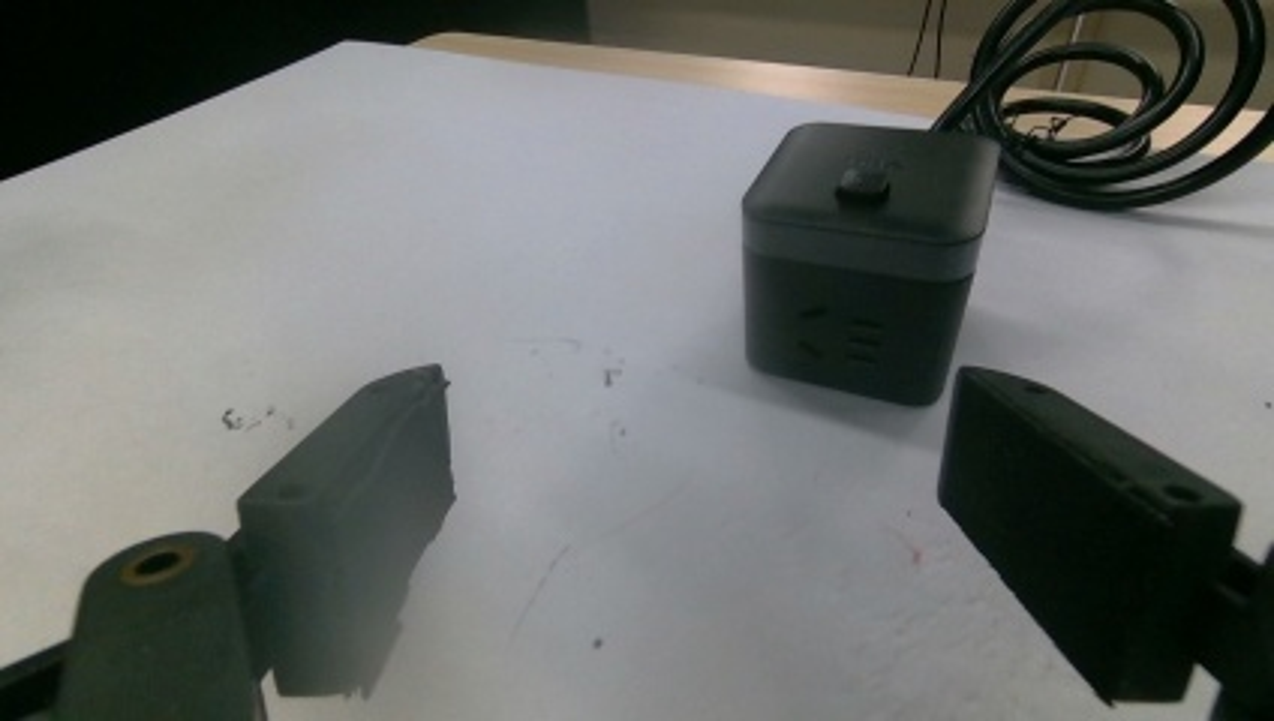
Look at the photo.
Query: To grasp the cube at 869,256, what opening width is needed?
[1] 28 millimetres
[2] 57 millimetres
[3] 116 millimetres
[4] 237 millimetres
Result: [2]
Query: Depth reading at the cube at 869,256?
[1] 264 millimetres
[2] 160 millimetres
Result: [2]
